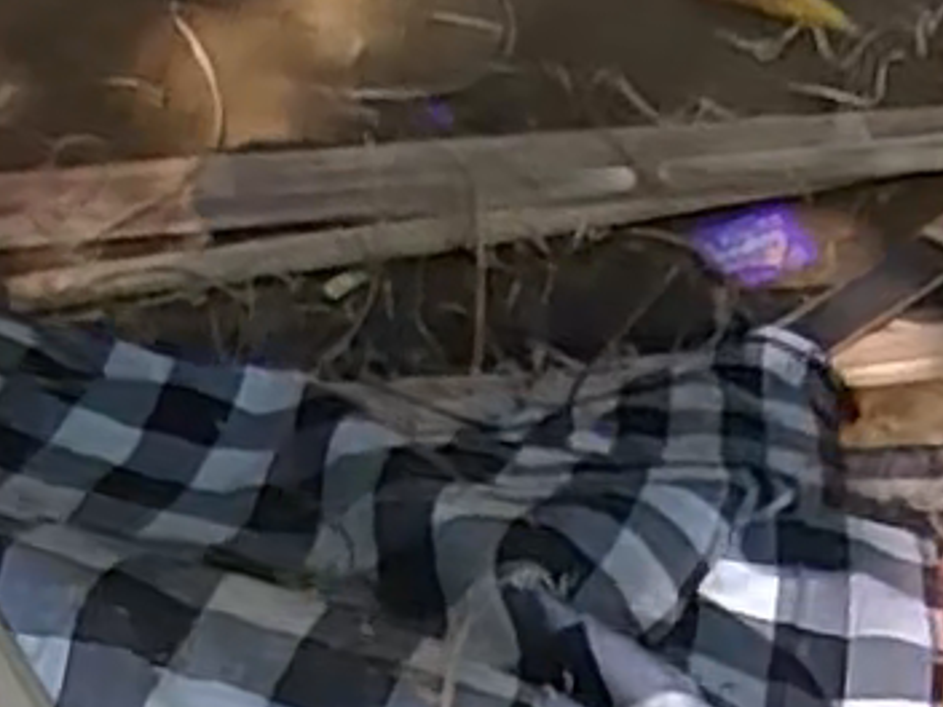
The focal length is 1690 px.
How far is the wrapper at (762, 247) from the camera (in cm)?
123.5
